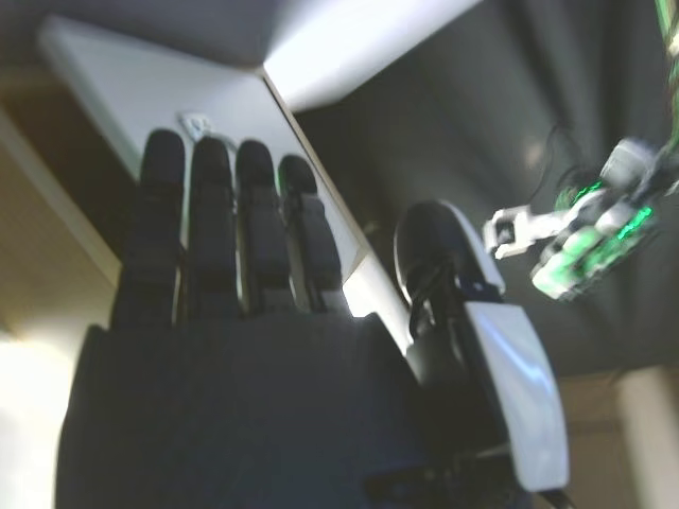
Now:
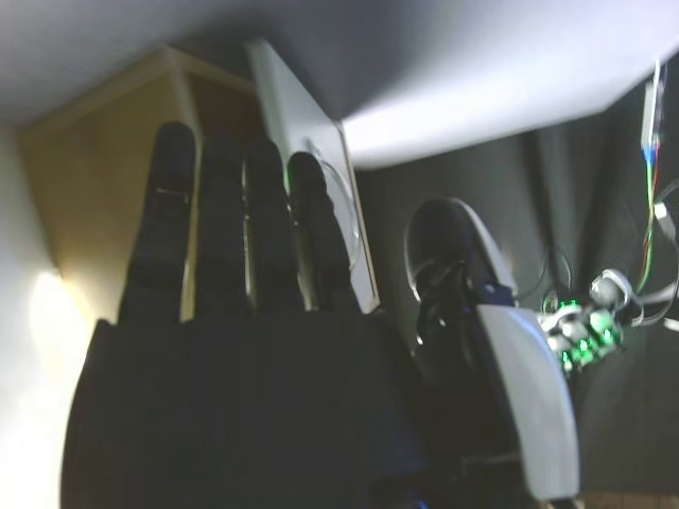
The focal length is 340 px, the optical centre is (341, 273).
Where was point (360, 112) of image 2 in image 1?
[273, 47]
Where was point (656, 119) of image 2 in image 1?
out of view
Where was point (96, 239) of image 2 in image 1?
[22, 299]
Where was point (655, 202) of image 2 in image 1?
[672, 30]
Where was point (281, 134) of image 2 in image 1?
[113, 129]
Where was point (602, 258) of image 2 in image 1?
[628, 114]
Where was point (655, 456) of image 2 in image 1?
out of view
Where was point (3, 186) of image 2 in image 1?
out of view
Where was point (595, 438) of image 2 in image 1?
[655, 315]
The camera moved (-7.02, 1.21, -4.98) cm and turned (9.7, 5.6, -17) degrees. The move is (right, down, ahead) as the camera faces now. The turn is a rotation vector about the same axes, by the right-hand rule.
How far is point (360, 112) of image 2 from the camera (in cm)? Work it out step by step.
In image 1: (273, 47)
Lens distortion: too large to triangulate
Depth ≈ 44.0 cm
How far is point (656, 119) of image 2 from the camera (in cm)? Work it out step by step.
In image 1: out of view, so can't triangulate
Depth ≈ 46.9 cm
